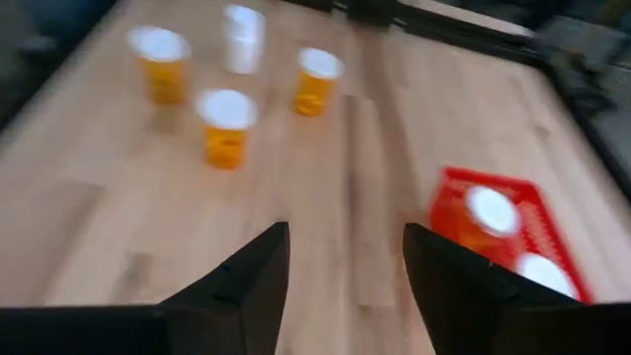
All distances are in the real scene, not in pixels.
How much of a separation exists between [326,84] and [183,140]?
164 mm

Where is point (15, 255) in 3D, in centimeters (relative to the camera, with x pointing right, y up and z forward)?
(-21.9, -5.7, 23.9)

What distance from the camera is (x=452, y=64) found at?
57.1 centimetres

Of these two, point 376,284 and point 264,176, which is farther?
point 264,176

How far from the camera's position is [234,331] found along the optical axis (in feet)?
0.186

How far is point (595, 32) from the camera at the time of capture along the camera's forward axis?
292.8 centimetres

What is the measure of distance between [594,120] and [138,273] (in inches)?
27.43

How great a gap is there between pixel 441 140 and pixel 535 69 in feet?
1.224

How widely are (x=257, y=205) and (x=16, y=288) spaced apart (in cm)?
18.2

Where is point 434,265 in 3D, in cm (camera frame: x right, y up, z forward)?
(3.0, -2.3, 8.2)

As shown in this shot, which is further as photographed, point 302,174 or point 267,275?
point 302,174

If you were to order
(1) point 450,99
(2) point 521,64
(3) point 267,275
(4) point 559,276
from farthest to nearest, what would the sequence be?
(2) point 521,64
(1) point 450,99
(4) point 559,276
(3) point 267,275

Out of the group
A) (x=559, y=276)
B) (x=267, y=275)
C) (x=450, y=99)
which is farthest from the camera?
(x=450, y=99)

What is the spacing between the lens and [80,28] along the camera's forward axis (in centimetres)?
40.5

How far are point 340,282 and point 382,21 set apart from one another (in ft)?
1.596

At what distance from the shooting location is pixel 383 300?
0.283 m

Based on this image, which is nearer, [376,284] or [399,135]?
[376,284]

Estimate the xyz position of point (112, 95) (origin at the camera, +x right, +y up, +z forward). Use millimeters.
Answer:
(-218, 88, 351)

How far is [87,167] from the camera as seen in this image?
0.965ft

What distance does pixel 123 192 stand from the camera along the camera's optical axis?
287 mm

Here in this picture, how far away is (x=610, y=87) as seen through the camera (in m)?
2.618

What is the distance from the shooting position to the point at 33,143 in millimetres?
296

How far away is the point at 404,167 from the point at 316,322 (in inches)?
8.28
